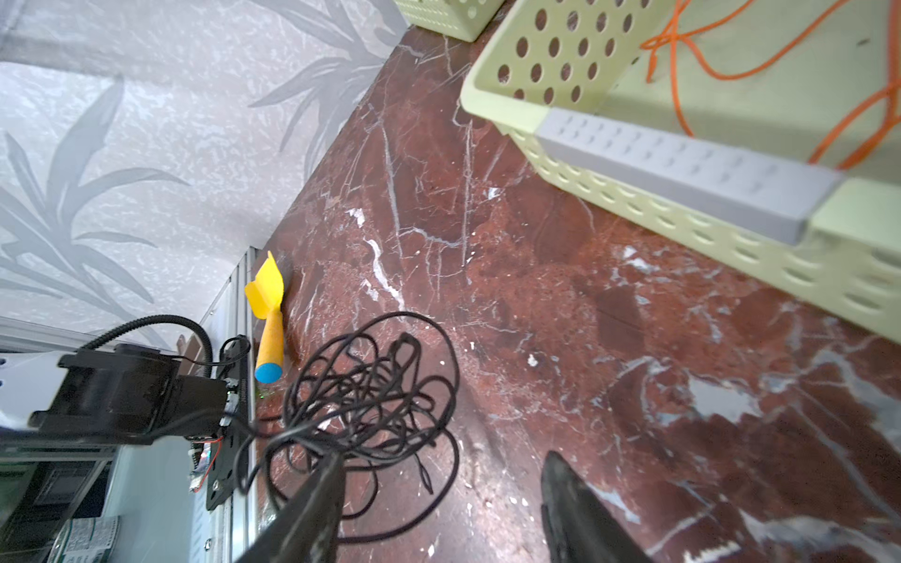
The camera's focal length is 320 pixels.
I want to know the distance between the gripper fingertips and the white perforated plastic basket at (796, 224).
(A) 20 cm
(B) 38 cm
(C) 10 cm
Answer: C
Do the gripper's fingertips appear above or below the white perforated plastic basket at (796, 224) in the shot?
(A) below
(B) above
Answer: A
